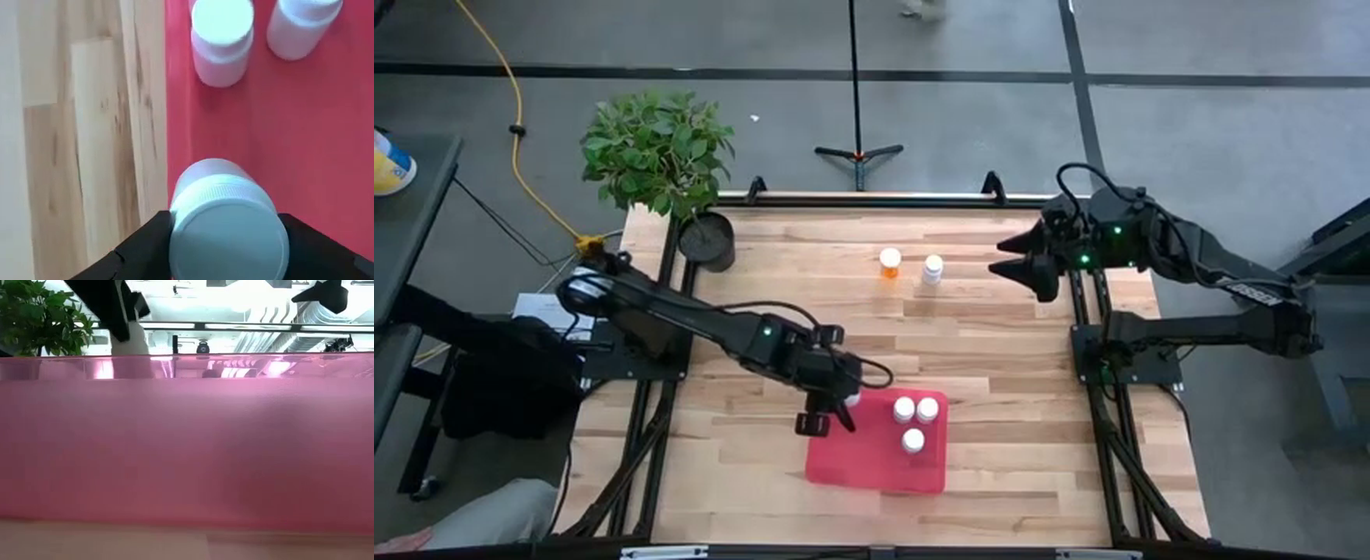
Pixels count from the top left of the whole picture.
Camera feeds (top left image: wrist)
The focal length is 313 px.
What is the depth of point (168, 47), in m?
0.25
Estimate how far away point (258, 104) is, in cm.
24.8
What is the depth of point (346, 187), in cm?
24.1
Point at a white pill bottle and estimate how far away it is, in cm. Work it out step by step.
Position in the image: (228, 244)
Edges: (171, 234), (286, 234)
Span in the image = 286 - 171 = 115 px
Physical span ≈ 3.2 cm
Distance = focal length * physical span / span in the image = 313 * 3.2 / 115 = 8.7 cm
